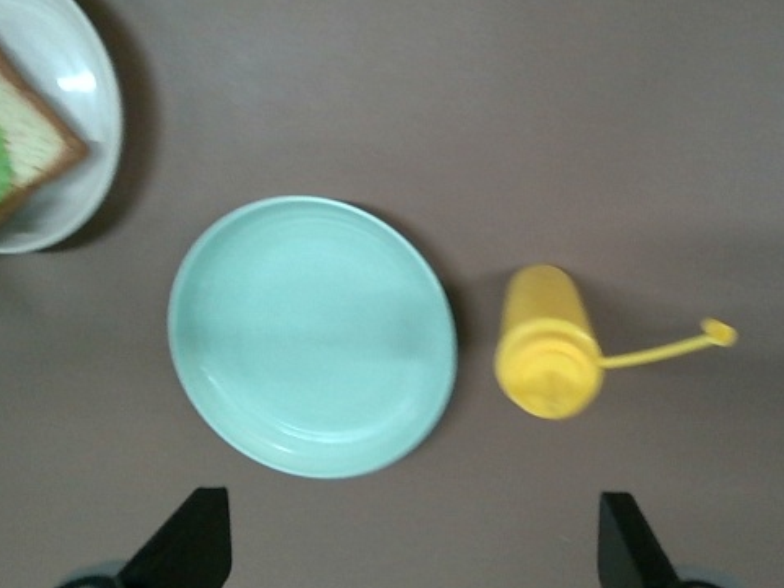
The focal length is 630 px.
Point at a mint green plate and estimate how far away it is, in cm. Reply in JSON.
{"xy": [315, 346], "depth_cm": 44.5}
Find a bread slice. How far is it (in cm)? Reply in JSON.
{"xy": [43, 147], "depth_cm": 41.8}
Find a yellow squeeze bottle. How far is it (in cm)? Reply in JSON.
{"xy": [550, 364], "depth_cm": 27.7}
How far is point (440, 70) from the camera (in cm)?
40.1
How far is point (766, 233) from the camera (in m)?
0.397
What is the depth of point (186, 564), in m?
0.126
